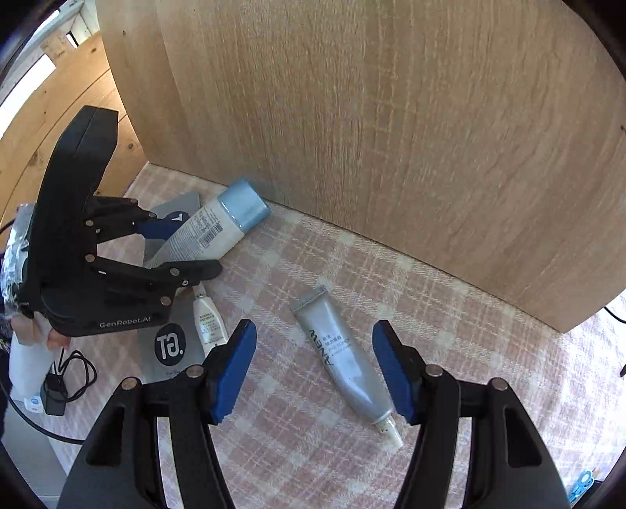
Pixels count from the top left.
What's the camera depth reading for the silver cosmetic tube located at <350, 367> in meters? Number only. 0.129
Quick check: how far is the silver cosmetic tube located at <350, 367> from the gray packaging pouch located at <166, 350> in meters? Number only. 0.143
